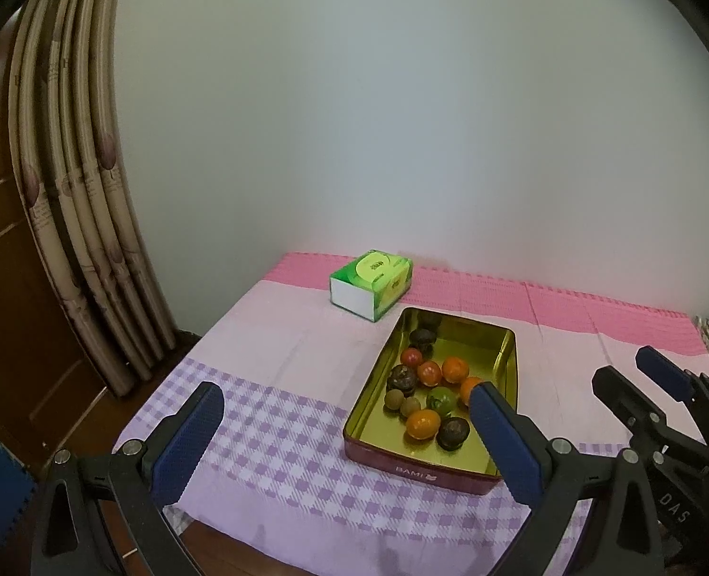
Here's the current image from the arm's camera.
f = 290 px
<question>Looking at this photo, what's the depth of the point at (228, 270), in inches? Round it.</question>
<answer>Roughly 32 in.</answer>
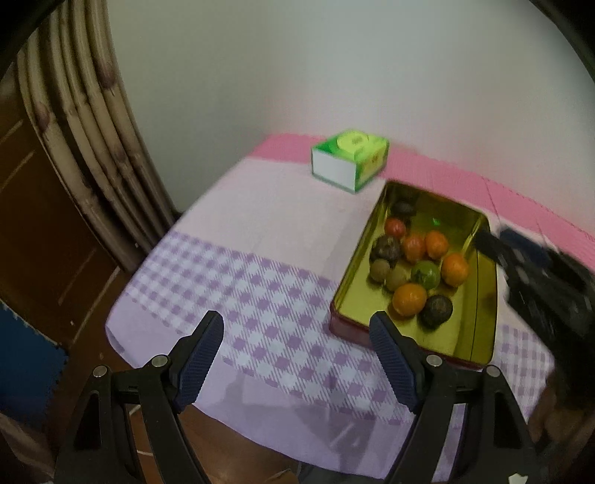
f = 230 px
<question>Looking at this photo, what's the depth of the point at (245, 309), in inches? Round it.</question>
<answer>Roughly 10 in.</answer>
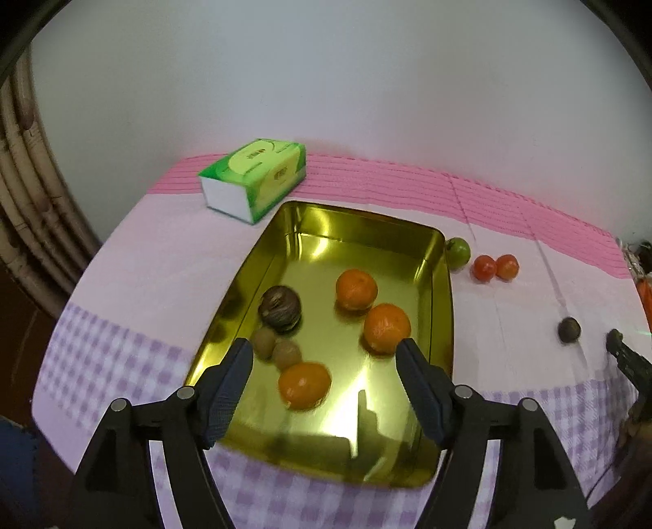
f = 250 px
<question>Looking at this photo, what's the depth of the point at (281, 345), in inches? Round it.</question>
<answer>Roughly 7 in.</answer>
